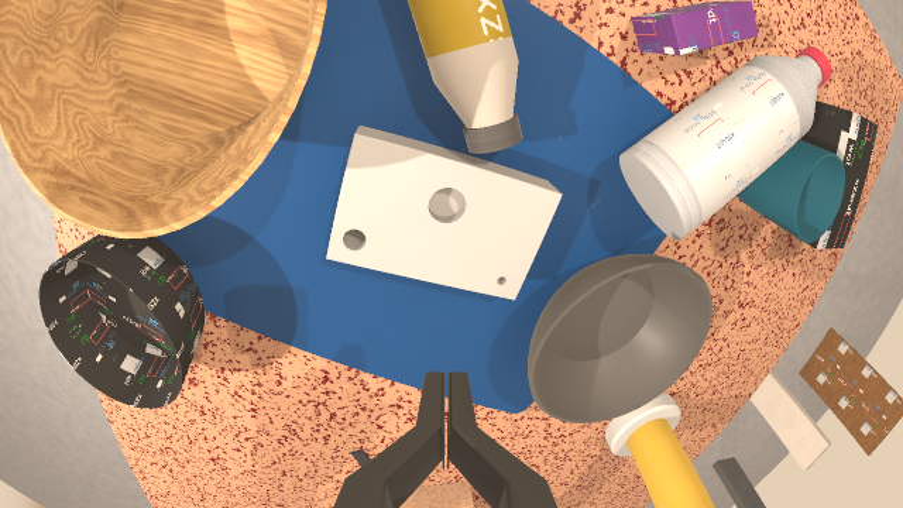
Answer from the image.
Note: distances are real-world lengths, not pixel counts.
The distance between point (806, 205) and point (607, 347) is 21.4 cm.
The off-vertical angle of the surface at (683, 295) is 27°.
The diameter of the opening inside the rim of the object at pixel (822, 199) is 6.6 cm.
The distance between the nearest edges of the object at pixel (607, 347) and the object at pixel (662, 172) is 1.3 cm.
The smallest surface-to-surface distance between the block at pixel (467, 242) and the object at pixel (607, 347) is 2.1 cm.
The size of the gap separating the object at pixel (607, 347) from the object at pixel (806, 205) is 7.7 cm.
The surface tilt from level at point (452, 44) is 28°.
